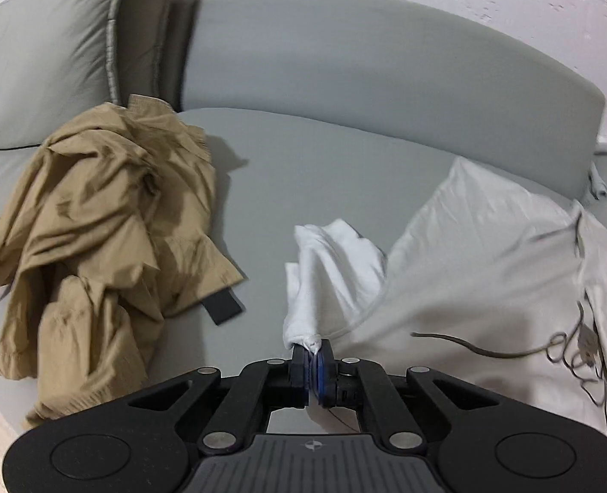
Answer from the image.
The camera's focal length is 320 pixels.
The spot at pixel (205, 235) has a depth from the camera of 290 mm.
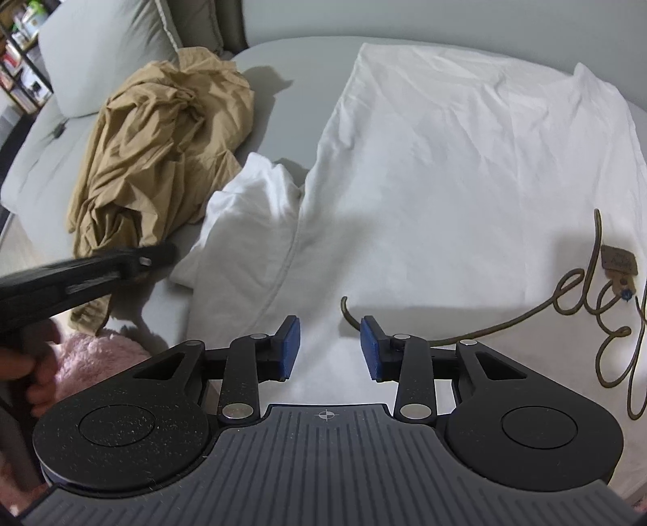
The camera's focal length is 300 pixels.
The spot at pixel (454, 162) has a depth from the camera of 255 mm.
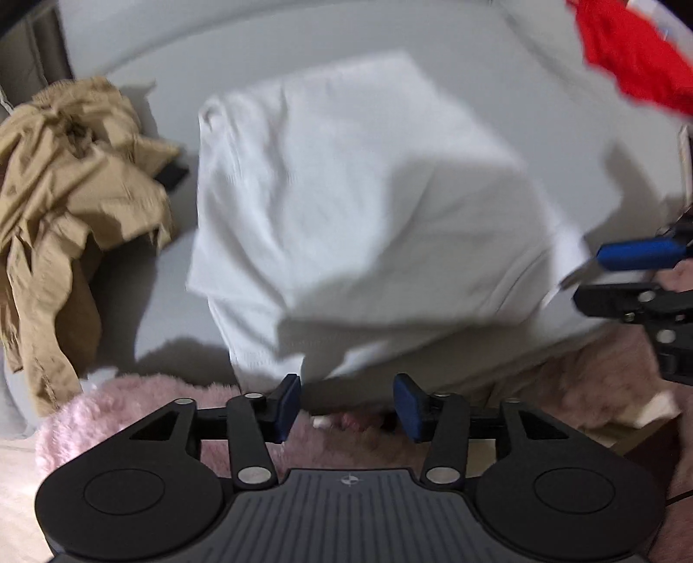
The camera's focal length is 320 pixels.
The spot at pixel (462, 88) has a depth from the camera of 252 mm.
